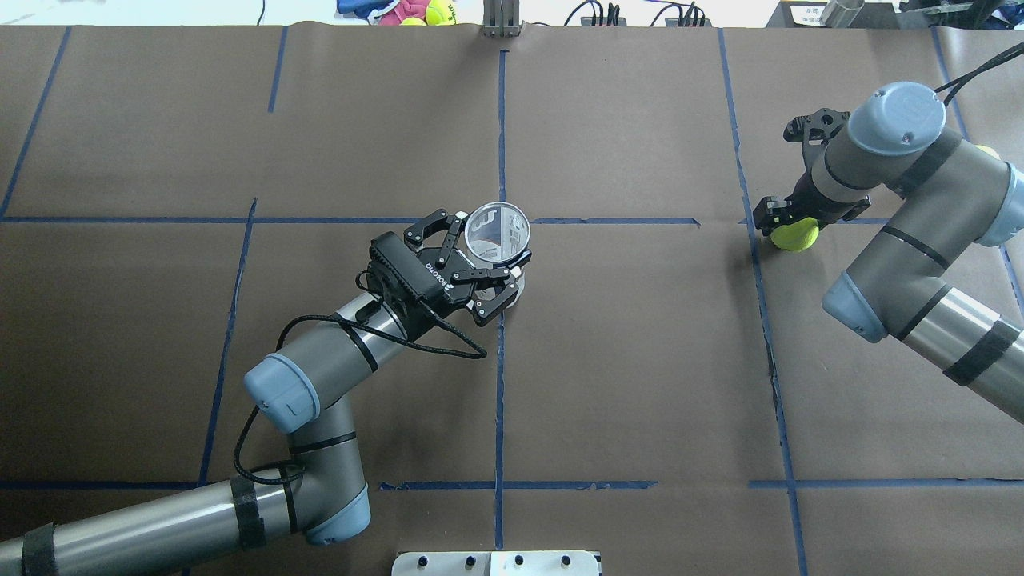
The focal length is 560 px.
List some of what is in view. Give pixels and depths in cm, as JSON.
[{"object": "white tennis ball can", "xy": [497, 232], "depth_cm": 74.7}, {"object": "pink and blue toy pile", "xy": [378, 13], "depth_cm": 116.3}, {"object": "yellow ball among toys", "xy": [438, 13], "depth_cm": 111.3}, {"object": "aluminium frame post", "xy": [500, 17], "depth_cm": 99.0}]
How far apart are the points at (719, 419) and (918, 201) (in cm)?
36.9
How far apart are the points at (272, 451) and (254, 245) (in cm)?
31.9
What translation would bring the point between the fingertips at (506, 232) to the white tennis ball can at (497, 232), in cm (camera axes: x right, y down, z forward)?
-1.3, -0.7, 6.9
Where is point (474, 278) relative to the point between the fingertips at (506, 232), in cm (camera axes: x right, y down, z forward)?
-3.4, 5.6, -5.2
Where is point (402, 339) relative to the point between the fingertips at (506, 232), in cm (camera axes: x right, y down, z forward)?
-10.7, 12.1, -9.2
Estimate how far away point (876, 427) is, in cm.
79.0
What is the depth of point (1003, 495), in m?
0.760
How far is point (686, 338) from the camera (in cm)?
83.0
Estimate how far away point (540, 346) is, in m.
0.822
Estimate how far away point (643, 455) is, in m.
0.770
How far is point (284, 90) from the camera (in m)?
0.977
